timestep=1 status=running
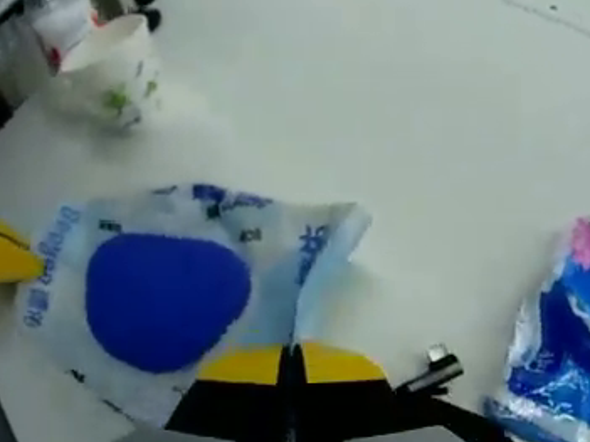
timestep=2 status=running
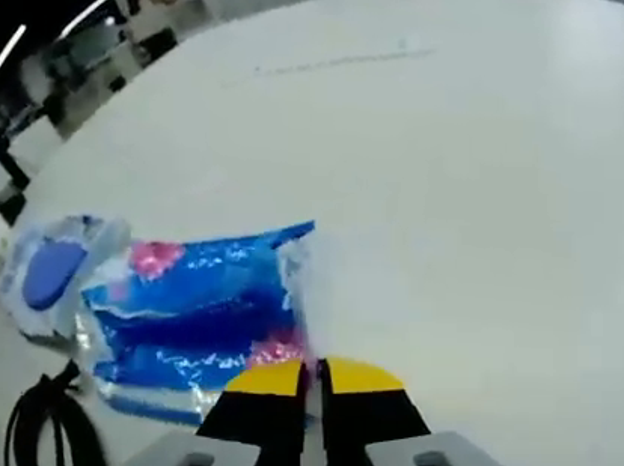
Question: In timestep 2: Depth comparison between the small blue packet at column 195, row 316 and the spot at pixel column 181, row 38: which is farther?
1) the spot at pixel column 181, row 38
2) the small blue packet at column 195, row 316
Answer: 1

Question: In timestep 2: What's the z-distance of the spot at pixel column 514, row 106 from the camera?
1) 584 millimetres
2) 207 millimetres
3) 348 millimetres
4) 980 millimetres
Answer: 2

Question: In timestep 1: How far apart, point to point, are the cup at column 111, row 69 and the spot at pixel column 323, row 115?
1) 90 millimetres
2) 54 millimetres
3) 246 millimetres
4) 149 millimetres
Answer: 4

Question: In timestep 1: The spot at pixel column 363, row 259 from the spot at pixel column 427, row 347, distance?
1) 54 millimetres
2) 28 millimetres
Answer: 1

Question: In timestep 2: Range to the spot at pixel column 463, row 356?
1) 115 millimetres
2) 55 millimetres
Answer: 1

